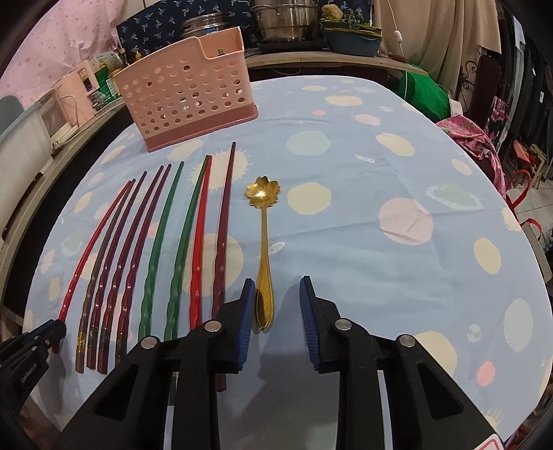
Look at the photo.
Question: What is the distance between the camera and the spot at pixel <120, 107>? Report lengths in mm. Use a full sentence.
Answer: The distance from the camera to the spot at pixel <120, 107> is 428 millimeters.

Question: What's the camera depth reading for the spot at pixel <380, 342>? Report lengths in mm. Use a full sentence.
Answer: Seen from the camera, the spot at pixel <380, 342> lies at a depth of 70 millimeters.

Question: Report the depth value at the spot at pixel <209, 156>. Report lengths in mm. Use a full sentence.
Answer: From the lens, the spot at pixel <209, 156> is about 225 millimeters away.

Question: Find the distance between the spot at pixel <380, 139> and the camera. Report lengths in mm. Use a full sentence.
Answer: The distance between the lens and the spot at pixel <380, 139> is 209 millimeters.

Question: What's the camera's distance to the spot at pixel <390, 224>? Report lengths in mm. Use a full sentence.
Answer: The estimated depth of the spot at pixel <390, 224> from the camera is 142 millimeters.

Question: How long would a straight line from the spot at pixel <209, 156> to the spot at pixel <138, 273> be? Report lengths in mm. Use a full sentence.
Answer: The spot at pixel <209, 156> and the spot at pixel <138, 273> are 148 millimeters apart.

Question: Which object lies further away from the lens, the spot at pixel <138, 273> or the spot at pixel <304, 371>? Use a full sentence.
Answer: Checking the spot at pixel <138, 273> against the spot at pixel <304, 371>, the farther from the camera turns out to be the spot at pixel <138, 273>.

